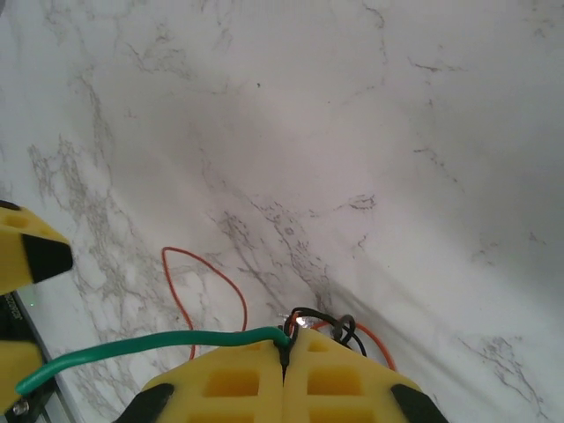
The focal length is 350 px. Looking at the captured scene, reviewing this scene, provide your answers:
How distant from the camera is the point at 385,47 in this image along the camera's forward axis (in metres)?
0.175

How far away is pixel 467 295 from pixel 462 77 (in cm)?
9.8

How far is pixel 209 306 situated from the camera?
0.220 m

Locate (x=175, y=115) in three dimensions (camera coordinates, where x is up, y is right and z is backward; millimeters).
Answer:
(70, -75, -244)

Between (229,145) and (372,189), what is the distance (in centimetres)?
9.6

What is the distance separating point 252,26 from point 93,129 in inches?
6.52

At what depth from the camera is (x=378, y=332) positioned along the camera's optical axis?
0.169 meters

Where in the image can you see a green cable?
(131, 350)

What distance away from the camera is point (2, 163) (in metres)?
0.368

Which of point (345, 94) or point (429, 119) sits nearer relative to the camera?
point (429, 119)

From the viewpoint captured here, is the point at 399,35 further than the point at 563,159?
Yes

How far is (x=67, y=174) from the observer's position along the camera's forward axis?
30.6cm

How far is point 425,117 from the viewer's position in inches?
6.44

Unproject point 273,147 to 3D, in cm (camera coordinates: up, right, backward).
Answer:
(3.9, -0.5, -20.4)

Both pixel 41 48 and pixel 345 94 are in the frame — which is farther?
pixel 41 48

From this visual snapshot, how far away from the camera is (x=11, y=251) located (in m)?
0.163

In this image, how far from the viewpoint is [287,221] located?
19.6 centimetres

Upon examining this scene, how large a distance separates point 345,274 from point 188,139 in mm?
140
